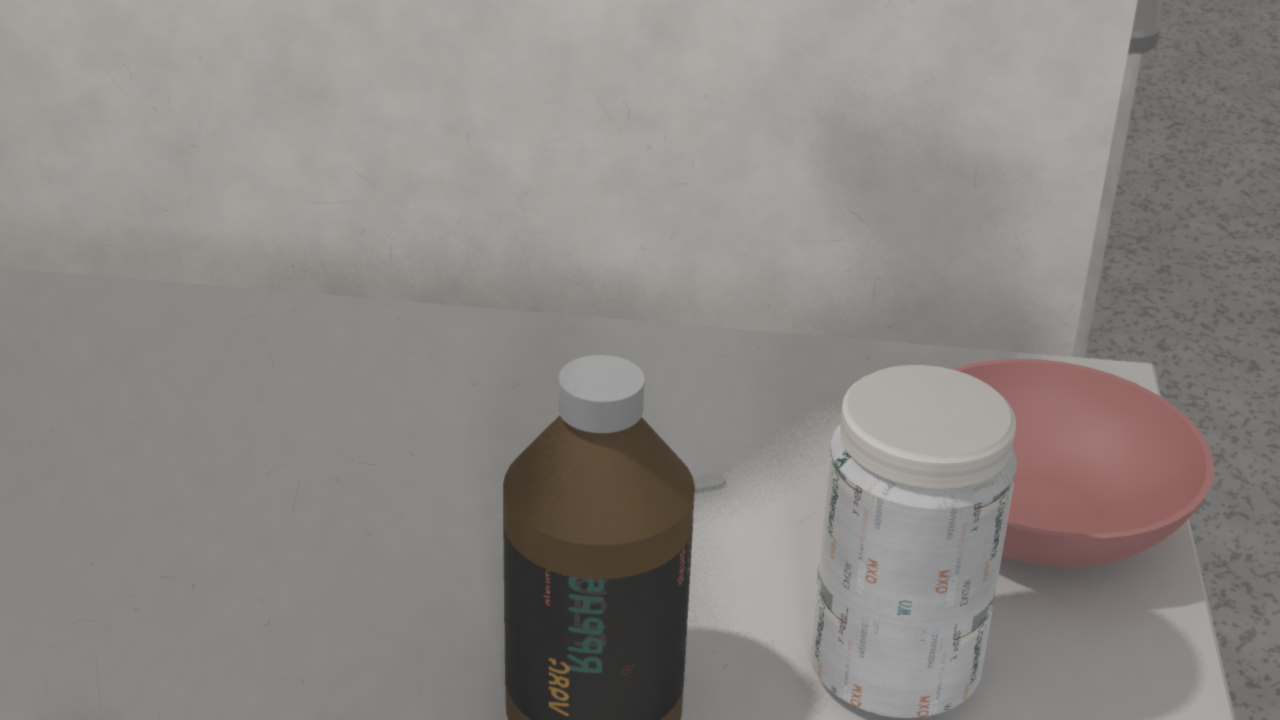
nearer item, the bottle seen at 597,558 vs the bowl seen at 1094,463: The bottle.
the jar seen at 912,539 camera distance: 674 mm.
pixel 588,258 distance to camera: 1298 mm.
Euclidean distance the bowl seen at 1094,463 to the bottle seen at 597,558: 314 mm.
